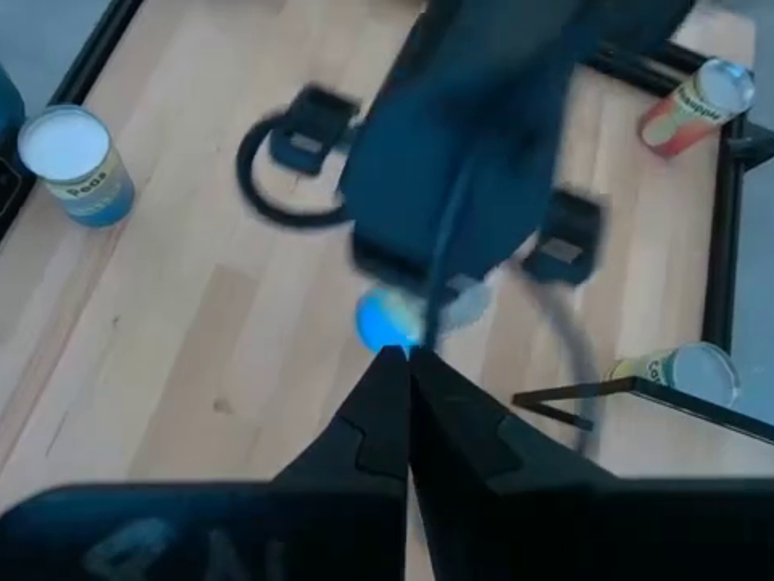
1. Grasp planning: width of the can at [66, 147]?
About 2.5 inches.
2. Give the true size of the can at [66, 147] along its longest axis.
About 4.3 inches.
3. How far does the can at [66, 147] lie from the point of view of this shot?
About 16.6 inches.
